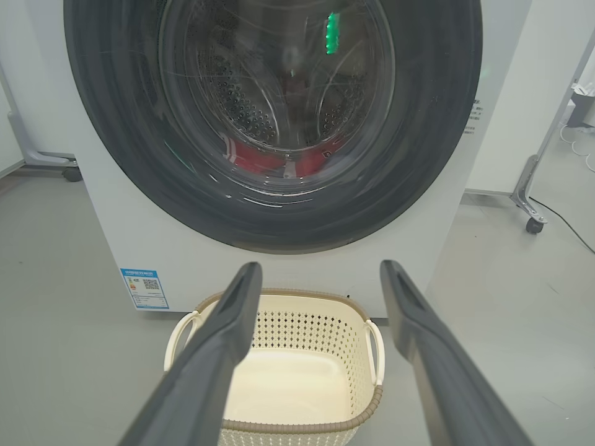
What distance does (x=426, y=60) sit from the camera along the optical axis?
0.341m

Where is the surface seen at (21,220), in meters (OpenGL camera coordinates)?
(-0.779, 0.008, -0.880)

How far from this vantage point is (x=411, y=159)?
390 millimetres

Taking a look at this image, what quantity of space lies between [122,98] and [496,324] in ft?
2.643

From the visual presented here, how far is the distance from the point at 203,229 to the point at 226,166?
0.098 m

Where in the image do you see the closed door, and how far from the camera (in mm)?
(273, 123), 463 mm

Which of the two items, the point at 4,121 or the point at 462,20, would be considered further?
the point at 4,121

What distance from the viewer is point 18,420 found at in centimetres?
44.1

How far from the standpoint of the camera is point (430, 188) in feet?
1.459

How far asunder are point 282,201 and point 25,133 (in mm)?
1071

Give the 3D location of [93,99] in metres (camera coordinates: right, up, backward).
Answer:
(-0.241, 0.146, -0.374)

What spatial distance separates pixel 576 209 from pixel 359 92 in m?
1.339

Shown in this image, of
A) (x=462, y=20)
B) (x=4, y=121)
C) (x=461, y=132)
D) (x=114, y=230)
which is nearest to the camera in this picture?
(x=462, y=20)

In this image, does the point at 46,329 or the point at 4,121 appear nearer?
the point at 46,329

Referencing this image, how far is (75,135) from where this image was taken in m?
0.419

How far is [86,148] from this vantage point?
1.408 ft

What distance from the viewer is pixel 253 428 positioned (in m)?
0.320

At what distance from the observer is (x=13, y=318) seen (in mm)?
598
